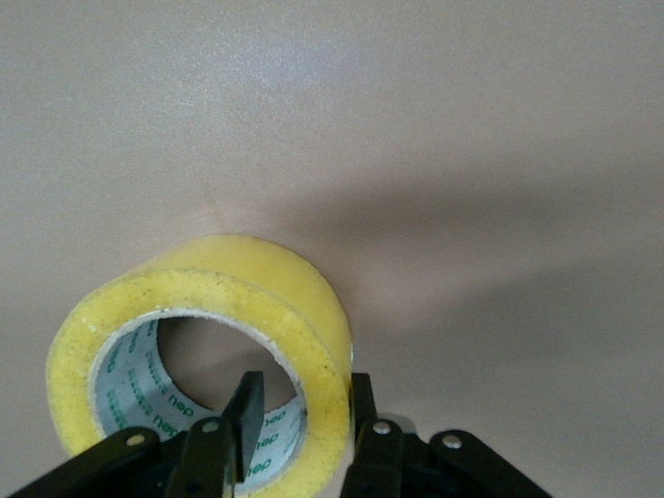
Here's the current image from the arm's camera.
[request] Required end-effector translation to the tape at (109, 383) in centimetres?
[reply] Left: 7.3 centimetres, up: 1.2 centimetres and back: 1.5 centimetres
